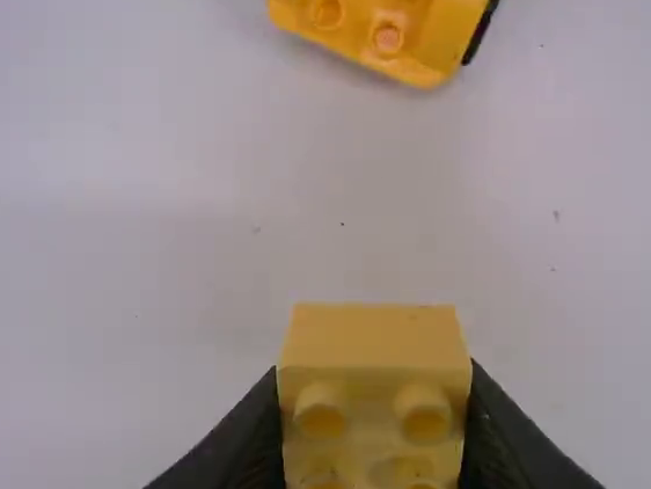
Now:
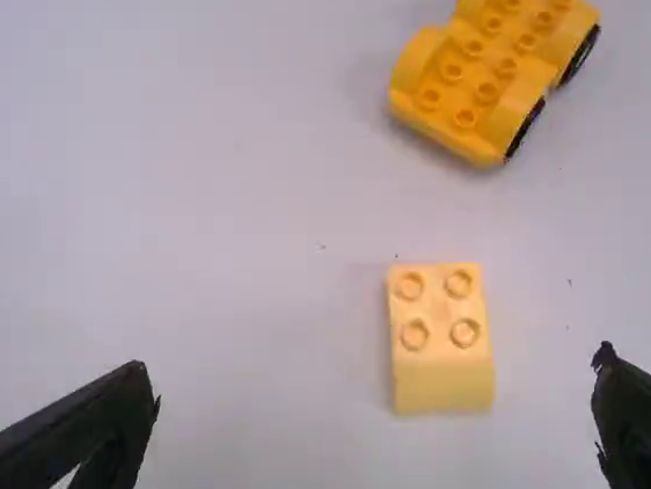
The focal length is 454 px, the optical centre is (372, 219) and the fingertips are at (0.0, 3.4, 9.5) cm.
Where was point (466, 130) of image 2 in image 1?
[393, 56]
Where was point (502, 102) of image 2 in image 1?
out of view
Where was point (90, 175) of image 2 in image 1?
out of view
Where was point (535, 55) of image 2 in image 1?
out of view
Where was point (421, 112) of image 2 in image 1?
[319, 36]
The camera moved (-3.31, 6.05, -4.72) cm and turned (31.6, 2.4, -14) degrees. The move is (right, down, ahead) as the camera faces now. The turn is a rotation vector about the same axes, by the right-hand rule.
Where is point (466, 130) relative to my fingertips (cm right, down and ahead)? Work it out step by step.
In image 1: (393, 56)
Lens distortion: small
Corrected for the turn = (393, 56) rotated by (-31.6, -2.4, 14) degrees = (380, 319)
Disparity in y = 319 - 130 = 189 px
Pixels from centre = 319 - 219 = 100 px
Depth = (focal length * move down - pixels from centre * move ahead) / disparity = (454 * 6.05 - 100 * (-4.72)) / 189 = (2746.7 - (-472)) / 189 = 3218.7 / 189 = 17.0 cm
Right of the camera = (x - centre x) * depth / focal length = (466 - 372) * 17.0 / 454 = 3.5 cm
Down from the camera = (y - centre y) * depth / focal length = (130 - 219) * 17.0 / 454 = -3.3 cm
From the fingertips = (right, down, depth) - fingertips = (3.5, -3.3, 17.0) - (0.0, 3.4, 9.5) = (3.5, -6.7, 7.5) cm
Between the fingers? no
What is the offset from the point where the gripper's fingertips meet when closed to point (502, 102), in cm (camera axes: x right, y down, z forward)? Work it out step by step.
In image 1: out of view, so can't triangulate
Depth by eye ~ 16.9 cm
Right of the camera = (x - centre x) * depth / focal length = (502 - 372) * 16.9 / 454 = 4.8 cm
Down from the camera = (y - centre y) * depth / focal length = (102 - 219) * 16.9 / 454 = -4.4 cm
From the fingertips = (right, down, depth) - fingertips = (4.8, -4.4, 16.9) - (0.0, 3.4, 9.5) = (4.8, -7.8, 7.4) cm
Between the fingers? no
